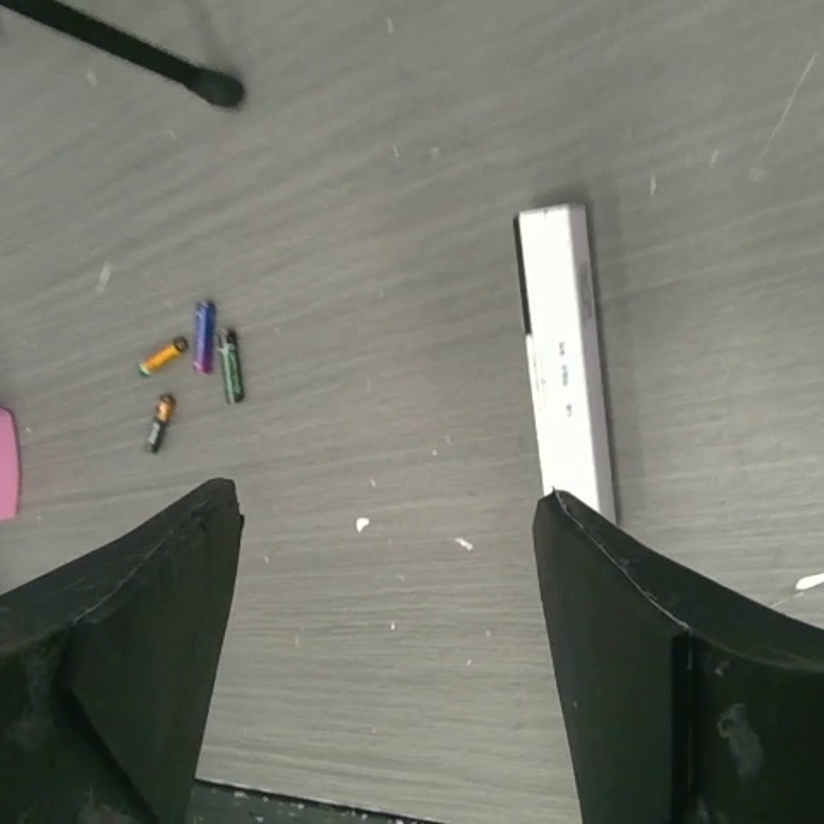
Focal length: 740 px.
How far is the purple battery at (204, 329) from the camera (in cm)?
46.2
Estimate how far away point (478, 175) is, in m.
0.349
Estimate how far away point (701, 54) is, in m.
0.292
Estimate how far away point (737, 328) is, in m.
0.307
